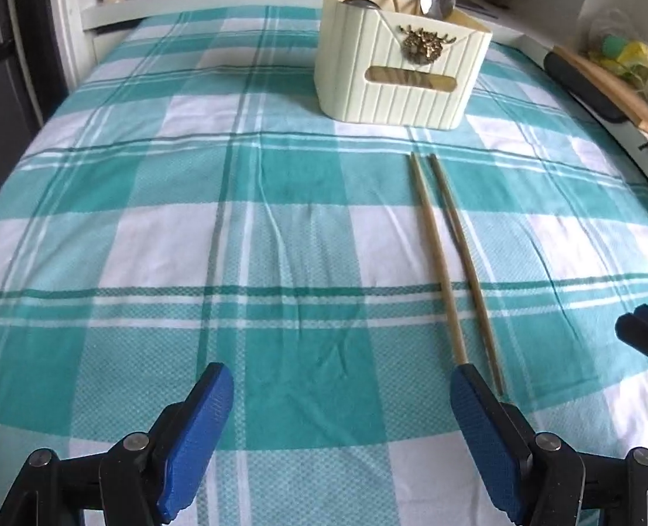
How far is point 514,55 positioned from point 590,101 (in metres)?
0.25

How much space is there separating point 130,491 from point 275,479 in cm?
11.7

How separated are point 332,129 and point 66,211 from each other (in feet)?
0.85

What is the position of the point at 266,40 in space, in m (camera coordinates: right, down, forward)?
(-0.095, -0.358, 0.497)

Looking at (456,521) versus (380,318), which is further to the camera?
(380,318)

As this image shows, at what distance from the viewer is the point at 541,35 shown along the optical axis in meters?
0.71

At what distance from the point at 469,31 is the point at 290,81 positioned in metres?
0.22

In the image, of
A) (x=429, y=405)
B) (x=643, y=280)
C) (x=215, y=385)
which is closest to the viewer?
(x=215, y=385)

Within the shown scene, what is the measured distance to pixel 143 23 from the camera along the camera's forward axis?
0.56 metres

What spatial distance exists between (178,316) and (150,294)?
0.03 metres

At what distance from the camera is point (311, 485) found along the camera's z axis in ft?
0.51

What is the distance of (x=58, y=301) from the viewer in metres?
0.20

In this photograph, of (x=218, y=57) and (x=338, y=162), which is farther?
(x=218, y=57)

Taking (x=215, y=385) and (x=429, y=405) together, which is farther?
(x=429, y=405)

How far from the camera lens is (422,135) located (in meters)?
0.36

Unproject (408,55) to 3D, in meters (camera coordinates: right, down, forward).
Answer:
(0.077, -0.196, 0.293)

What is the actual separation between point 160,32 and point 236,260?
572 millimetres

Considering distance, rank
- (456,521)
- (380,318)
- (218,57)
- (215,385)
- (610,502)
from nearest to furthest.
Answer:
(610,502)
(215,385)
(456,521)
(380,318)
(218,57)

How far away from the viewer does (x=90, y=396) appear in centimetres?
16.6

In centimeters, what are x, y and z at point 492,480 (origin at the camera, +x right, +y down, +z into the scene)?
(4.3, 5.5, 7.3)

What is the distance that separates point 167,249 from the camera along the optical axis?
235mm

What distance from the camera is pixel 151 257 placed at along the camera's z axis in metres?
0.23

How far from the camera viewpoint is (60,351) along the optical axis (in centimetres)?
17.9
